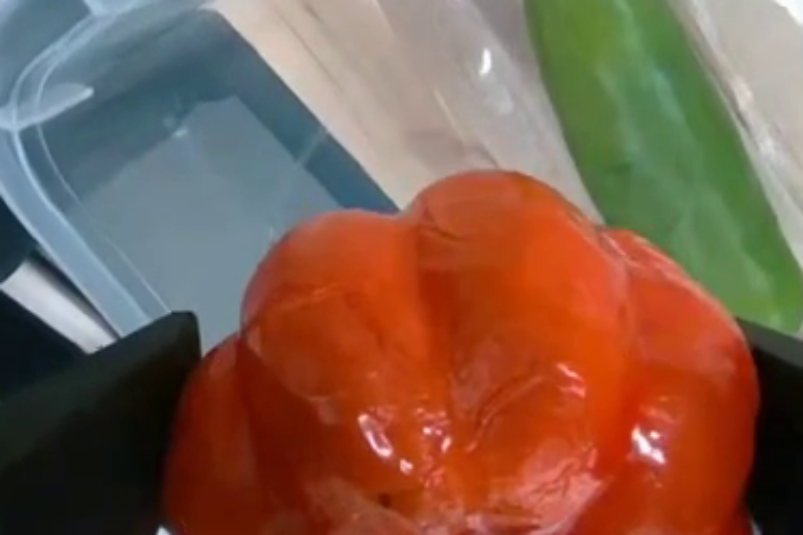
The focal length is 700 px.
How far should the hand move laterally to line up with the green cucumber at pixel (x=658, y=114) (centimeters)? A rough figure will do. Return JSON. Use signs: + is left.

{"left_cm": -7}

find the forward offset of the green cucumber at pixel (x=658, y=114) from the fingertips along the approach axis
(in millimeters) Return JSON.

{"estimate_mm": 124}

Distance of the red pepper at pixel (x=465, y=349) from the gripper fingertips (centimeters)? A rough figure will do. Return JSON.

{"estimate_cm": 4}

